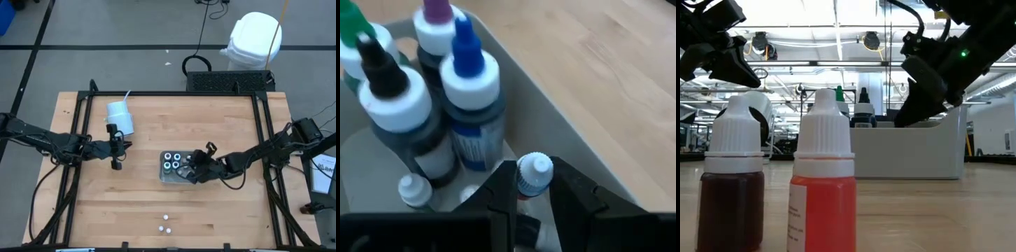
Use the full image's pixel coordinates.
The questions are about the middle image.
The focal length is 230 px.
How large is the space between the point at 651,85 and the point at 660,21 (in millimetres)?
133

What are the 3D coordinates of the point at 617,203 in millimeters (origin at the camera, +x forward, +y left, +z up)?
(63, -31, -22)

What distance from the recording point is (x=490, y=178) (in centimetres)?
8.1

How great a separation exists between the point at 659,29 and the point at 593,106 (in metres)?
0.18

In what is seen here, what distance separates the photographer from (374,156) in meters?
0.18

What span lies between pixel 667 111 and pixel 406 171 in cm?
24.8

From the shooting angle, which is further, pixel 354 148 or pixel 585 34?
pixel 585 34

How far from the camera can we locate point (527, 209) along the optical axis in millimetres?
166

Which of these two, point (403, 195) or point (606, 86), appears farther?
point (606, 86)

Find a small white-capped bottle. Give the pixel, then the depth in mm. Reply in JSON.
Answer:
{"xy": [534, 171], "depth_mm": 90}

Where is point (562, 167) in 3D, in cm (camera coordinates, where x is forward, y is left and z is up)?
(9.1, -2.2, -1.7)

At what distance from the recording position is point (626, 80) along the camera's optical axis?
24.4 cm

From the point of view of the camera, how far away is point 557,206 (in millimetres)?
86

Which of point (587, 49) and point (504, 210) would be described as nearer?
point (504, 210)

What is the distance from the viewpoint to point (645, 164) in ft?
0.63

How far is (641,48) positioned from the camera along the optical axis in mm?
275

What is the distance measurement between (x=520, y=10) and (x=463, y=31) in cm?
23.5

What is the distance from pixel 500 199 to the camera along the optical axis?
6.5cm
